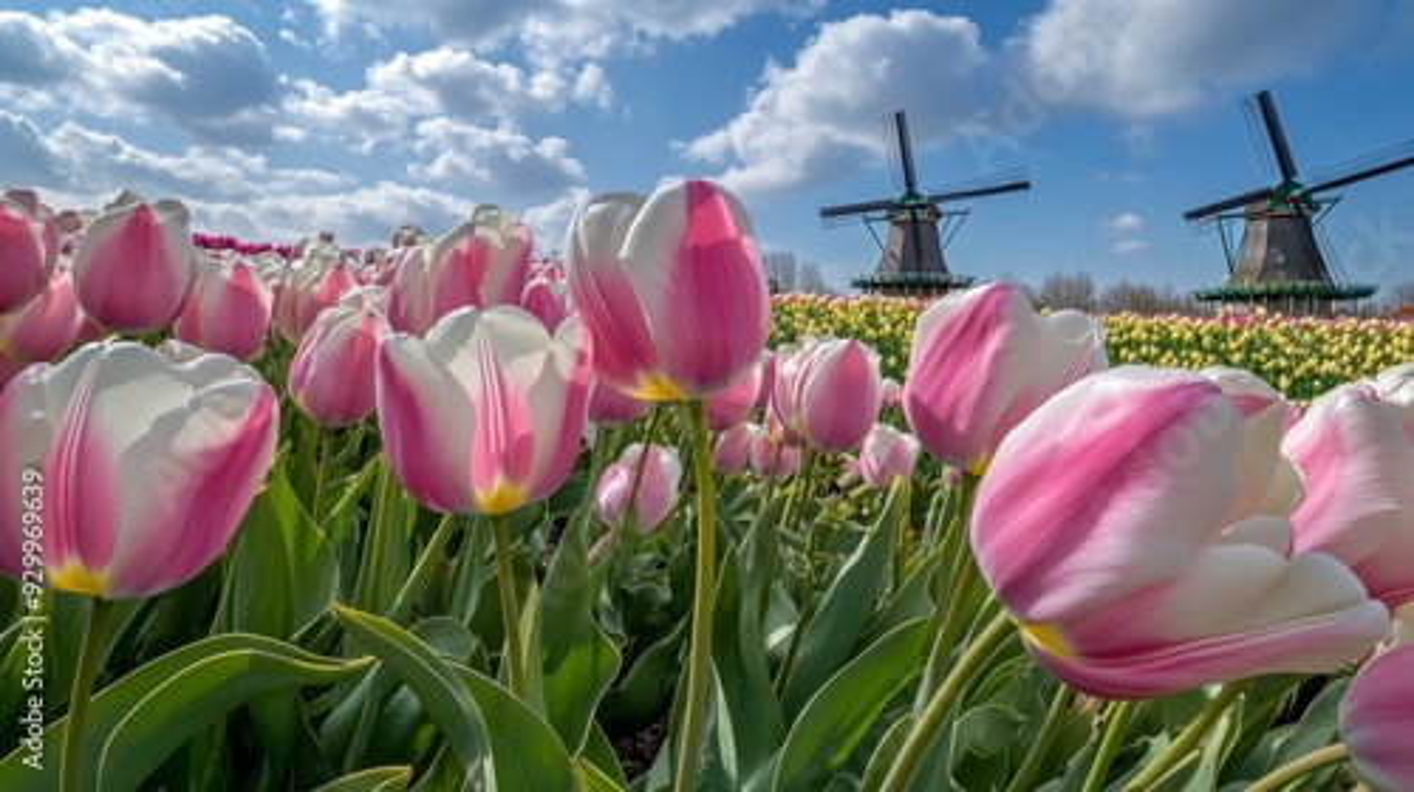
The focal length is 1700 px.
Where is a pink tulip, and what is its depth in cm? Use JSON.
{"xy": [1155, 547], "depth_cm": 35.0}
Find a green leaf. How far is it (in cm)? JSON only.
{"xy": [569, 643], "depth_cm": 56.2}
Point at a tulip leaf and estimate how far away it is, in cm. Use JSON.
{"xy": [844, 612], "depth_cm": 64.4}
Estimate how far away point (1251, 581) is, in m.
0.352
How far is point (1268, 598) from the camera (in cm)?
35.4
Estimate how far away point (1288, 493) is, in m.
0.384
